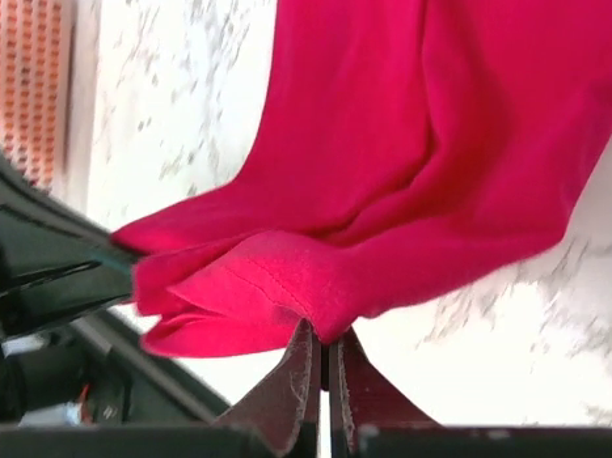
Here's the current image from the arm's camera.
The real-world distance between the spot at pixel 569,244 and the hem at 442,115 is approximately 7.7 cm.
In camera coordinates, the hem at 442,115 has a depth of 22.7 cm.
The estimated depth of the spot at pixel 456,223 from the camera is 20.9 cm.
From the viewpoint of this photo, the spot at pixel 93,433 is 3.4 cm away.
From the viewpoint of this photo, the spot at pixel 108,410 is 49.5 cm away.
